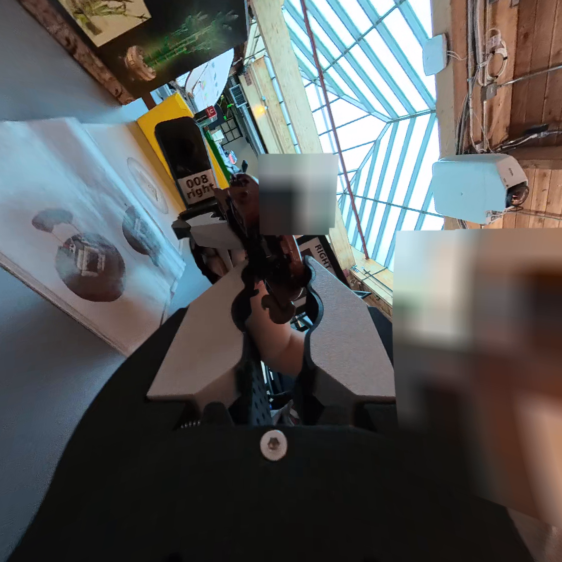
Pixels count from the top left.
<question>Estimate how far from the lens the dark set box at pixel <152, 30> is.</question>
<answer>33.8 centimeters</answer>
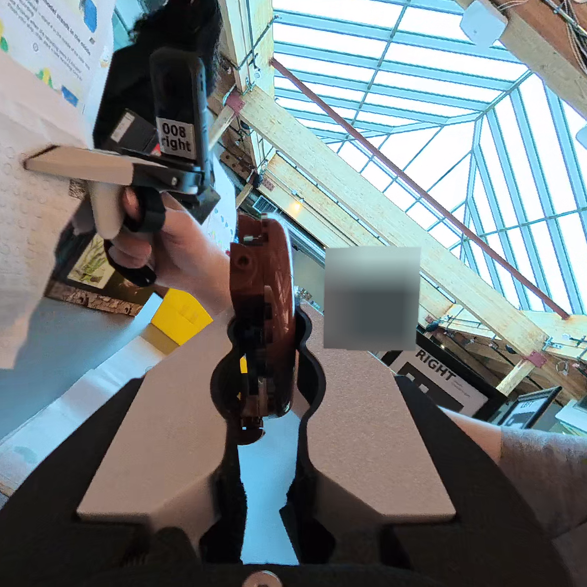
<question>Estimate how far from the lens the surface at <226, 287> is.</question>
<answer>36.3 centimeters</answer>
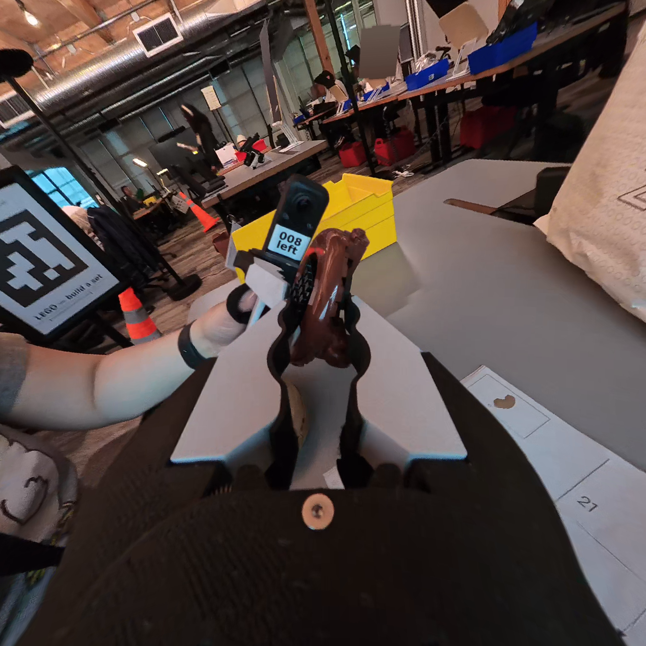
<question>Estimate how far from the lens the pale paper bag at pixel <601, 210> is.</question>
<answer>24.4 centimeters</answer>
